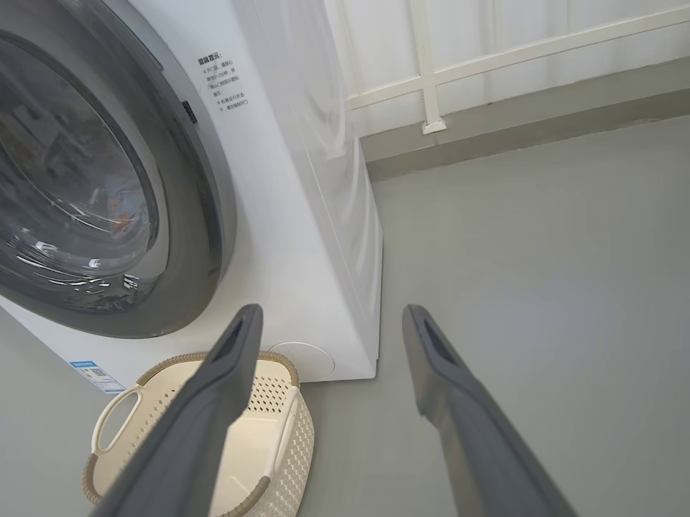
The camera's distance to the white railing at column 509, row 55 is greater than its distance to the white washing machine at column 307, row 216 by 55.7 cm.
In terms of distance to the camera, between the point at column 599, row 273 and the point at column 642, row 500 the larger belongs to the point at column 599, row 273.
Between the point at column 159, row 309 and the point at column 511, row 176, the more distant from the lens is the point at column 511, row 176.
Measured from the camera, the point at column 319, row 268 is 40.1 cm away.
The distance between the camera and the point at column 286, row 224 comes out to 36.9 cm.
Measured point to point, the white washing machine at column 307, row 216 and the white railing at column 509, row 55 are 87.1 cm apart.
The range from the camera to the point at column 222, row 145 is 32.3 cm.
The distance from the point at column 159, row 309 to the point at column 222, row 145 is 21.7 cm.
